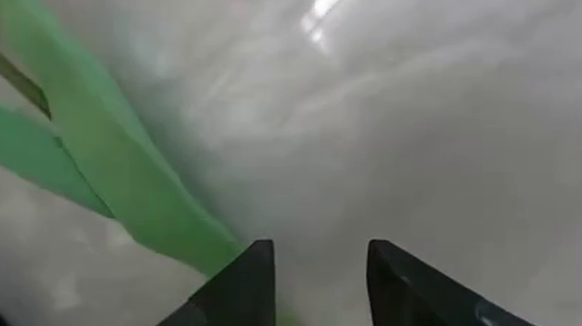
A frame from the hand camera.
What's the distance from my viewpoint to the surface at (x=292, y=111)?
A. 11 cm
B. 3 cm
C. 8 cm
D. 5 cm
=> A
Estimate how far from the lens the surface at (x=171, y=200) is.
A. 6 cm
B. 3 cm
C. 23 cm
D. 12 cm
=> D
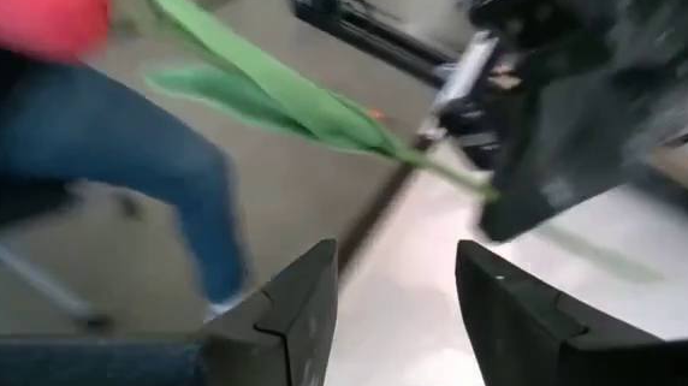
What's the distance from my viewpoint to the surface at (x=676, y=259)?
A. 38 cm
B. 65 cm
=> A
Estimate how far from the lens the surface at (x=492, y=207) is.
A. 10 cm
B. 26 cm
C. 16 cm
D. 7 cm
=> C
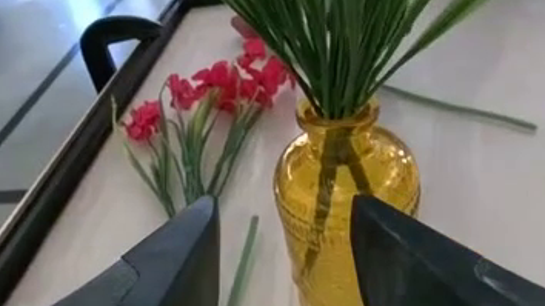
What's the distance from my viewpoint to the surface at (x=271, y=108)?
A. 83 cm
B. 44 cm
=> B
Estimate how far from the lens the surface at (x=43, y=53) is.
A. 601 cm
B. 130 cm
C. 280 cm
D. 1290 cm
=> C
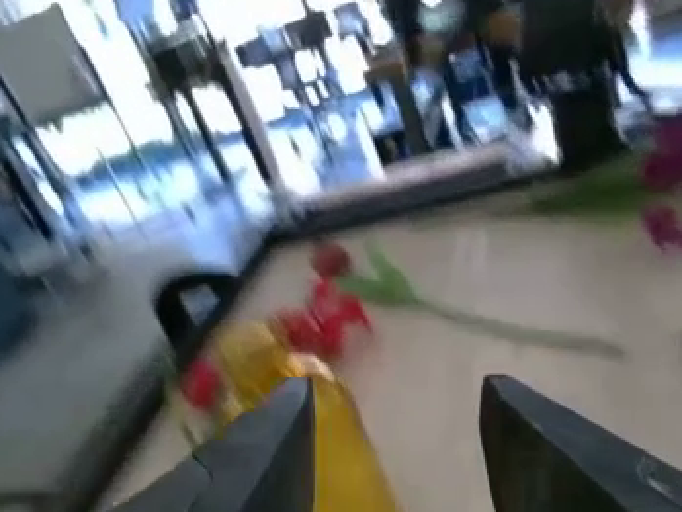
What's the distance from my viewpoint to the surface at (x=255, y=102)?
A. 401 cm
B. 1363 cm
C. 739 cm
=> A
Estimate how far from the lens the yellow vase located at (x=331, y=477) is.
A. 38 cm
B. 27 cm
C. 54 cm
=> B
